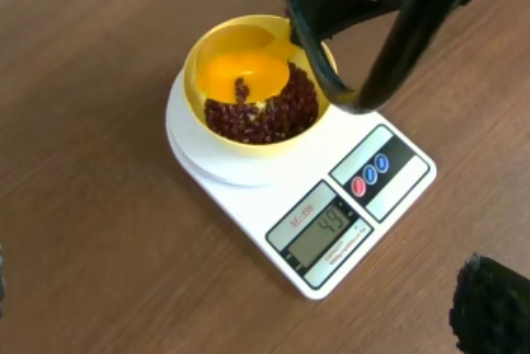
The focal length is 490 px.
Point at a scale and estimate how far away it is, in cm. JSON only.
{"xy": [314, 200], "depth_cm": 39.0}
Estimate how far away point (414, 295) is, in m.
0.370
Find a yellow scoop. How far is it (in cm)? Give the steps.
Location: (243, 52)
Opposite edges: (197, 63), (287, 63)
Apparent span = 287 − 197 = 90 px
Real span ≈ 7.4 cm
Depth = focal length × real span ÷ apparent span = 490 × 7.4 ÷ 90 = 40.3 cm
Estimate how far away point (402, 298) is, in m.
0.370
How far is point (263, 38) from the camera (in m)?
0.410
